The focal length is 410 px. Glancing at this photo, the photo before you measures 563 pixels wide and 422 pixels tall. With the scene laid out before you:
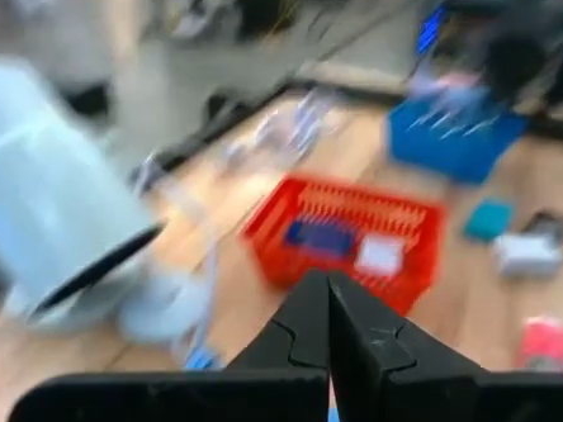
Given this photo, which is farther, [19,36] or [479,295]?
[19,36]

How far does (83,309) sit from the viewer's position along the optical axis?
32.6 cm

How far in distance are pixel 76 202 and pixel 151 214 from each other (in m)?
0.055

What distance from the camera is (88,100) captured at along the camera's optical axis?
270.0cm

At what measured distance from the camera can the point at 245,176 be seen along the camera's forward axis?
0.517 m

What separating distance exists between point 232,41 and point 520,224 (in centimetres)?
424.9

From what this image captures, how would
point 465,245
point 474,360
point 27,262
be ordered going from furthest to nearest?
point 465,245 → point 474,360 → point 27,262

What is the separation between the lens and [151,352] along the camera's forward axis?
0.998ft

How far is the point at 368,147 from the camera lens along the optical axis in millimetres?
586

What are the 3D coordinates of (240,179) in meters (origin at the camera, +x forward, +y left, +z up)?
(0.511, 0.051, 0.039)

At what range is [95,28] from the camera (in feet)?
13.611

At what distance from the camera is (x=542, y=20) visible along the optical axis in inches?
20.46

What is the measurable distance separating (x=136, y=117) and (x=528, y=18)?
2575 millimetres

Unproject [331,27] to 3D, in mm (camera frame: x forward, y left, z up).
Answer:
(4510, -552, 2024)

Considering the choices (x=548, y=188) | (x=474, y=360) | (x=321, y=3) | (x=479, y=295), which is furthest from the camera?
(x=321, y=3)

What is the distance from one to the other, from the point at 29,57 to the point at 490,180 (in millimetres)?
4226

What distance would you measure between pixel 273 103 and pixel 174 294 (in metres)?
0.464

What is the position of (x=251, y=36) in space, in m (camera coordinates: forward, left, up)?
(4.164, 0.300, 1.769)

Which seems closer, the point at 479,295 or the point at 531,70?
the point at 479,295

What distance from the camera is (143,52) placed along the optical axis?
155.49 inches

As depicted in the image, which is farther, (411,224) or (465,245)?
(465,245)

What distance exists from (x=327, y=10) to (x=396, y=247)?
515.3cm

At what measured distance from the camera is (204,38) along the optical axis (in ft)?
13.883
